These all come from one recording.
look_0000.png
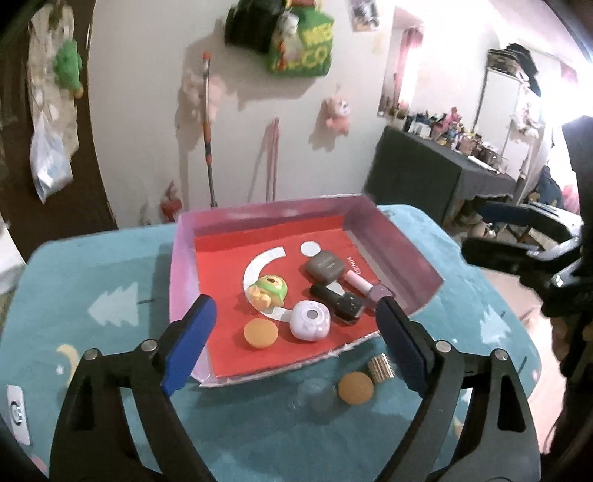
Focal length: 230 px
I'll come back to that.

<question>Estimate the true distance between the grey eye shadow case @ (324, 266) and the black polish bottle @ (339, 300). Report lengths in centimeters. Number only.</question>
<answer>6.1</answer>
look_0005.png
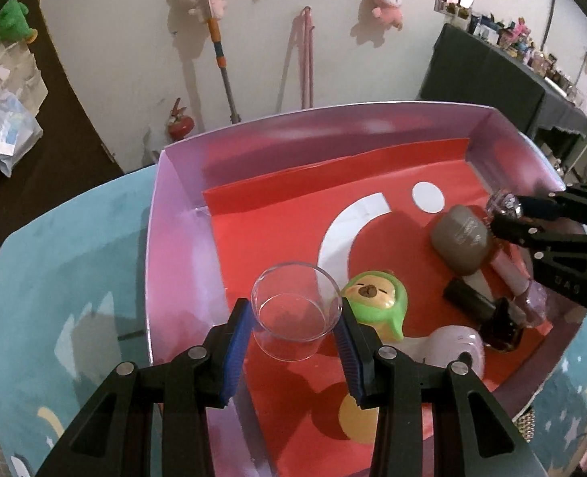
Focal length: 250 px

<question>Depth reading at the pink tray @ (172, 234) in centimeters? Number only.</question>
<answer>12.7</answer>
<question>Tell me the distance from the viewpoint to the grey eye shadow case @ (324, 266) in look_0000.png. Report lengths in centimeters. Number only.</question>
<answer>32.1</answer>
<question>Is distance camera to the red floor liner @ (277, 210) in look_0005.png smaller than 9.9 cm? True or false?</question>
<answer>False.</answer>
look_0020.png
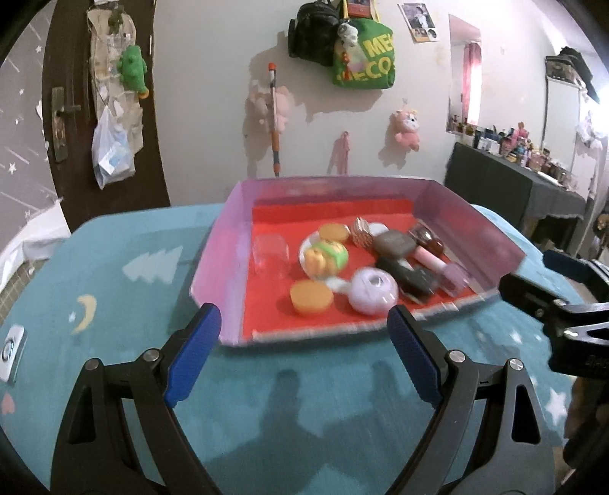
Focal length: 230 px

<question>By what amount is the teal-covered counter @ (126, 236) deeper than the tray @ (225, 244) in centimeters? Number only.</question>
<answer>10.0</answer>
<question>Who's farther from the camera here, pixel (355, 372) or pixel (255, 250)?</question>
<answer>pixel (255, 250)</answer>
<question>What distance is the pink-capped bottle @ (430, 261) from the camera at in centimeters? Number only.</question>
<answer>24.4</answer>
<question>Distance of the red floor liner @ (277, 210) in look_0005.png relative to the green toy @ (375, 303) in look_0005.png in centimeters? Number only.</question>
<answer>10.2</answer>
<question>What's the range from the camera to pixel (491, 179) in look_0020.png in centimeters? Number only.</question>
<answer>92.8</answer>
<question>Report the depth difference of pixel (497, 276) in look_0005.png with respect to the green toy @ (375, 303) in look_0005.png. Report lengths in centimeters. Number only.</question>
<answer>3.3</answer>
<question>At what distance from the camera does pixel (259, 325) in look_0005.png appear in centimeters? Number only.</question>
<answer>10.6</answer>
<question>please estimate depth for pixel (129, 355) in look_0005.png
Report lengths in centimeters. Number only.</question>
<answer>13.6</answer>
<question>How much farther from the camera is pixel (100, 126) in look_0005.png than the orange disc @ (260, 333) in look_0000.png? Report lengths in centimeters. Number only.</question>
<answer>61.1</answer>
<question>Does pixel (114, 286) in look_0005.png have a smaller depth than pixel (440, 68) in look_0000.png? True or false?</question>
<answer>True.</answer>
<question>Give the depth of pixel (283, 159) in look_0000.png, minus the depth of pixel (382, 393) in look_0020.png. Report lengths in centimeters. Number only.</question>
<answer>118.1</answer>
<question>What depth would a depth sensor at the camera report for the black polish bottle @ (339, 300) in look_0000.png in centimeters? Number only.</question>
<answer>27.5</answer>
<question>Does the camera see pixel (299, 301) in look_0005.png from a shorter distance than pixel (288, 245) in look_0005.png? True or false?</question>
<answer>True.</answer>
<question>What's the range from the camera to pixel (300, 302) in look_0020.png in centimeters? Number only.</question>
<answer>19.3</answer>
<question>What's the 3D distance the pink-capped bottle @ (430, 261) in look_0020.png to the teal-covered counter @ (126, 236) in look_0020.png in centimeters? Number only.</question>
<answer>46.2</answer>
